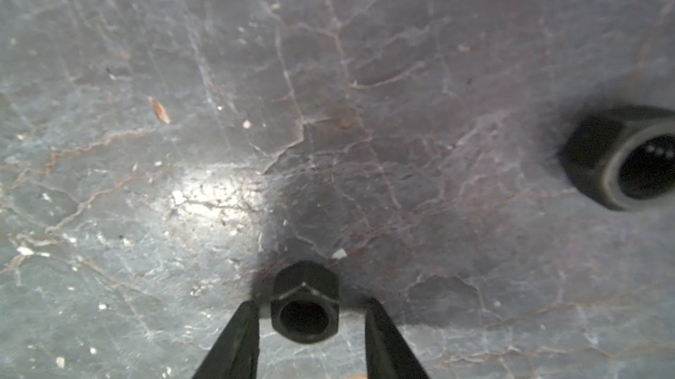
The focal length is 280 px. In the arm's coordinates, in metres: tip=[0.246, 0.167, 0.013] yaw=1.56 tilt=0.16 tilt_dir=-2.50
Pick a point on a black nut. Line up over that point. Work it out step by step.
Black nut: at (304, 289)
Going straight down, the gripper lands at: (308, 321)
Error right in the picture: about 0.001 m
Error up in the picture: about 0.020 m
Picture right, in the arm's axes = (cos(yaw), sin(yaw)) = (cos(1.56), sin(1.56)) = (0.011, 1.000)
Picture up, in the arm's axes = (-sin(yaw), cos(yaw)) = (-1.000, 0.011)
Move = error right * picture right + error up * picture up = 0.001 * (0.011, 1.000) + 0.020 * (-1.000, 0.011) = (-0.020, 0.001) m
New position = tip + move = (0.246, 0.167) + (-0.020, 0.001) = (0.226, 0.168) m
Distance to move = sqrt((-0.020)^2 + 0.001^2) = 0.02002 m
Lined up to begin with (within 0.02 m)? 0.02002 >= 0.02, so no
